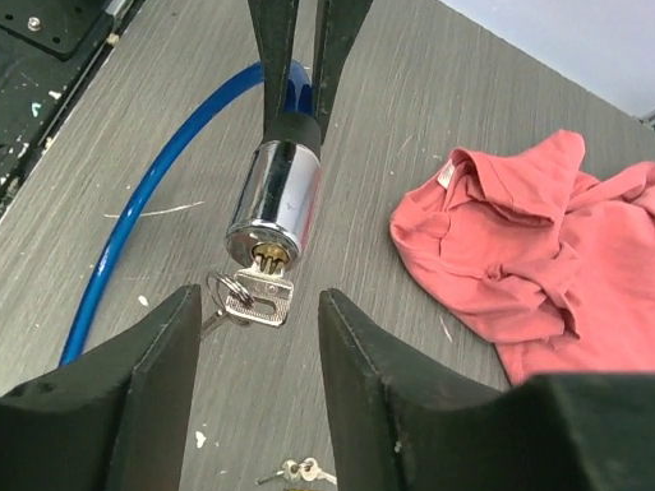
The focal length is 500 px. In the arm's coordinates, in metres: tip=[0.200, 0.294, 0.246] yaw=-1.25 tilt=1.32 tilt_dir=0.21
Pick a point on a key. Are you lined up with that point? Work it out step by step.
Key: at (312, 473)
Where the gripper would land, going straight down: (259, 297)
Offset right in the image ≈ 0.132 m
Offset up in the image ≈ -0.053 m
Image right, in the arm's axes = (cos(yaw), sin(yaw)) = (cos(-1.25), sin(-1.25)) = (0.315, -0.949)
Image up, in the arm's axes = (-sin(yaw), cos(yaw)) = (0.949, 0.315)
Move = offset right * image right + offset up * image up = 0.132 * (0.315, -0.949) + (-0.053) * (0.949, 0.315) = (-0.009, -0.142) m
New position = tip + move = (0.200, 0.294) + (-0.009, -0.142) = (0.191, 0.152) m
Length of the move = sqrt((-0.009)^2 + (-0.142)^2) = 0.142 m
Lined up (within 0.02 m)? 0.142 >= 0.02, so no
